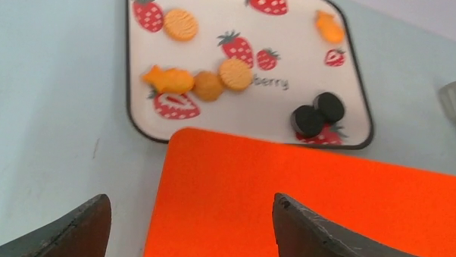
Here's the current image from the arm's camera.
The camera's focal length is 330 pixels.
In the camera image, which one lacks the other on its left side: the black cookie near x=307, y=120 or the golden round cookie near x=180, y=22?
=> the golden round cookie
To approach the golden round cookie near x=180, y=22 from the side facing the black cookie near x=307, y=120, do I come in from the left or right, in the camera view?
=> right
